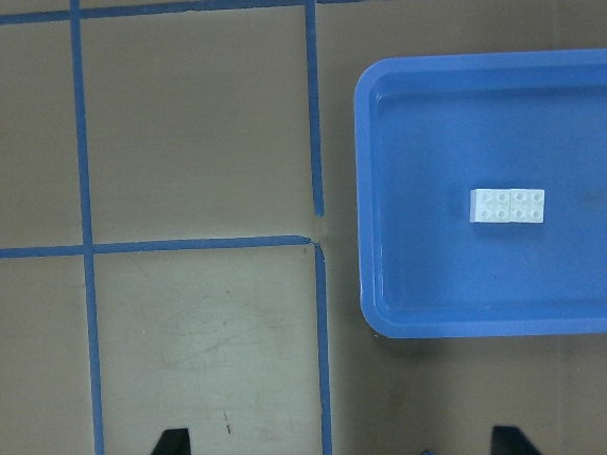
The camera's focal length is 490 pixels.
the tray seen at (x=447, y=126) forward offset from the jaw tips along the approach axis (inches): 13.7
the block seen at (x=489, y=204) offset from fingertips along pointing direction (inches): 12.7
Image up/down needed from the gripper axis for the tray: up
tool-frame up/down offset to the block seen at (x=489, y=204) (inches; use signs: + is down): -2.9
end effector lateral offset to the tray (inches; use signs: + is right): 5.1
